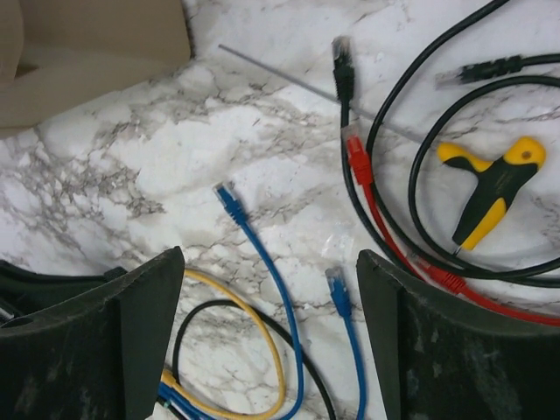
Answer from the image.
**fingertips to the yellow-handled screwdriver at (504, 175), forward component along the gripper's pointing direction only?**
6.6 centimeters

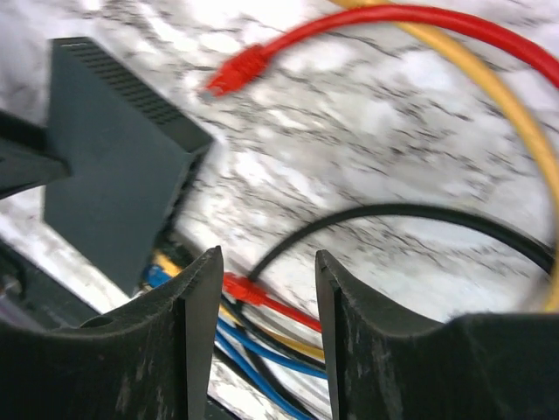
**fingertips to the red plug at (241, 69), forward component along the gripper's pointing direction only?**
6.8 centimeters

